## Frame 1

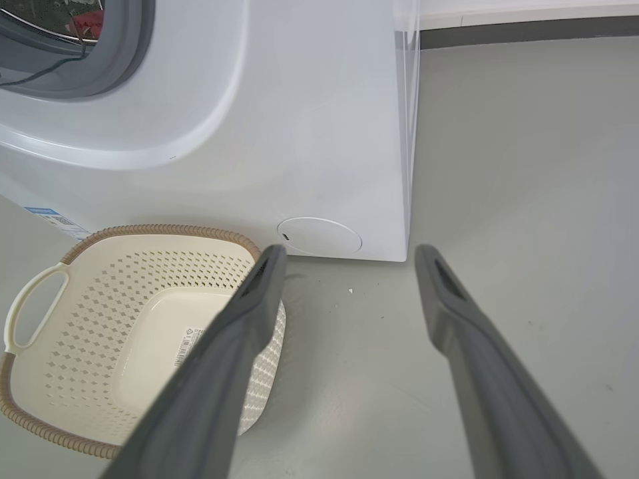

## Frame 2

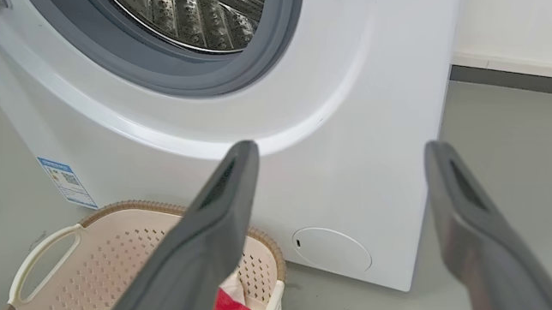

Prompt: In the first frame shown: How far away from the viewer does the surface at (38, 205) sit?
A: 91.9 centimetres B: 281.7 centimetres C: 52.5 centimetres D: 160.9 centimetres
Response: C

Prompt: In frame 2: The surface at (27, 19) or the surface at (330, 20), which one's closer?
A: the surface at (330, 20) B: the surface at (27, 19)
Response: A

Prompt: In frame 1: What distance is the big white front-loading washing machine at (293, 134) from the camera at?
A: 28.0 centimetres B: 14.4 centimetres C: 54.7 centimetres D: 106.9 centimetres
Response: A

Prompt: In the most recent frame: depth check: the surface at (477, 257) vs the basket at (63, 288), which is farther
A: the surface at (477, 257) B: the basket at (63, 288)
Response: B

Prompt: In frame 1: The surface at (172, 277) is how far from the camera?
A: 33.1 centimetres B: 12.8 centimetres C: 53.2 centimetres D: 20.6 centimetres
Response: C

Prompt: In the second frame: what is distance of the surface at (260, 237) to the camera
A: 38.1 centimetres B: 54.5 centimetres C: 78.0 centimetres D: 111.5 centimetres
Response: B

